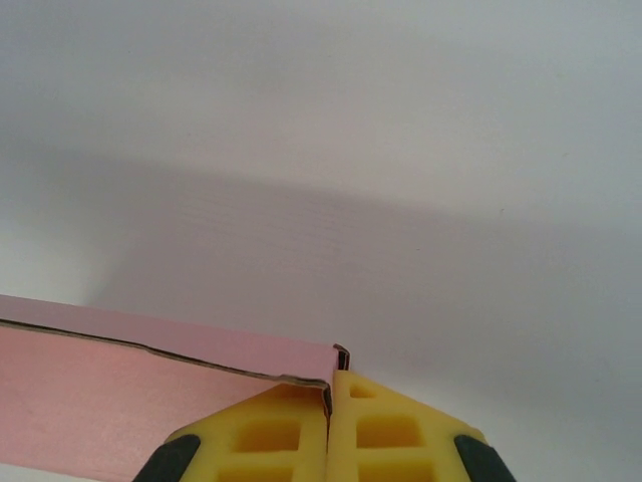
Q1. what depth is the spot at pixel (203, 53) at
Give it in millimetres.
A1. About 265 millimetres.

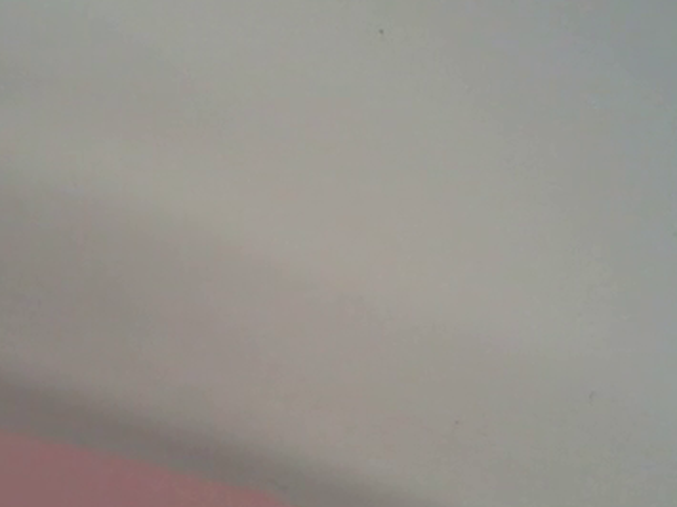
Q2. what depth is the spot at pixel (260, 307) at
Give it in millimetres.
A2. About 245 millimetres.

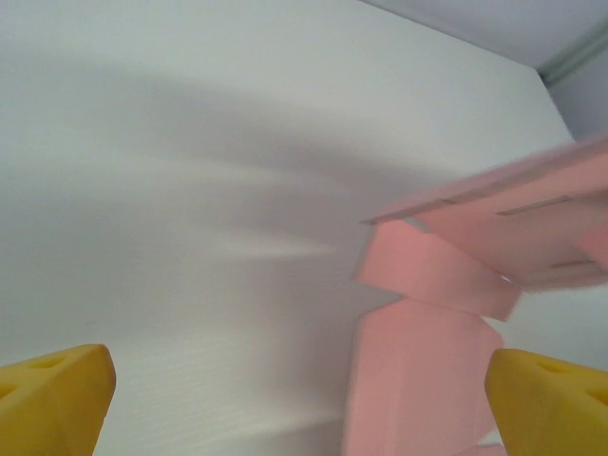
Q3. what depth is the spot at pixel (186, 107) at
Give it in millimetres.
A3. About 296 millimetres.

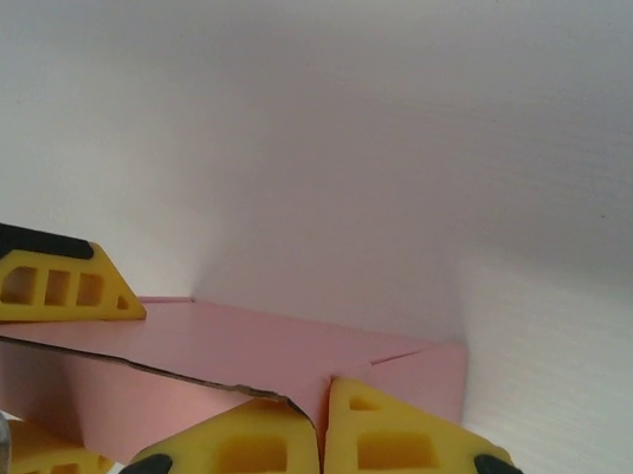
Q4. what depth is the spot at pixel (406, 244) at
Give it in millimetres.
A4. About 201 millimetres.

